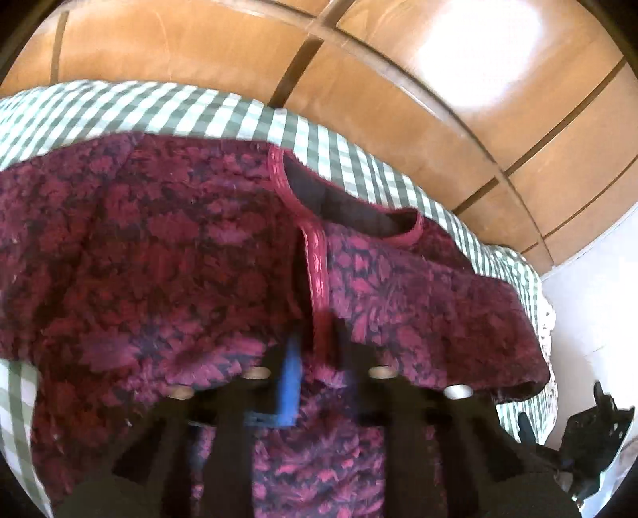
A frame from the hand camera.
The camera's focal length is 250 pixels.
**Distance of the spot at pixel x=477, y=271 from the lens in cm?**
About 35.8 centimeters from the camera.

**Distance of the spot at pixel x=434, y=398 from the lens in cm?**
About 6.7 centimeters from the camera.

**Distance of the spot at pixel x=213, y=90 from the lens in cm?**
About 22.8 centimeters from the camera.

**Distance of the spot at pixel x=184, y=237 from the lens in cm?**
About 13.1 centimeters from the camera.

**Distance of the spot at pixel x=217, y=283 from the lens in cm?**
About 13.0 centimeters from the camera.

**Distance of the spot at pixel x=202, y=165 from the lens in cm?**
About 15.3 centimeters from the camera.

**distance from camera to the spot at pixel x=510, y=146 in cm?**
It's about 29.2 centimeters away.

